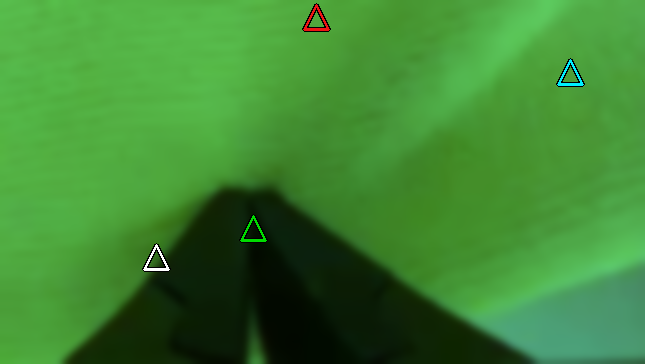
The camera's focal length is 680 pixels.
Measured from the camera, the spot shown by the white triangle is 0.110 metres away.
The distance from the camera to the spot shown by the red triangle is 0.101 metres.
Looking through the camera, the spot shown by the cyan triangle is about 0.104 metres away.
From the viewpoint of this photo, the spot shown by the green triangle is 0.095 metres away.
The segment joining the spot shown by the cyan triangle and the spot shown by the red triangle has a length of 0.037 metres.
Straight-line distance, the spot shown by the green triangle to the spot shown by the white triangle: 0.024 metres.
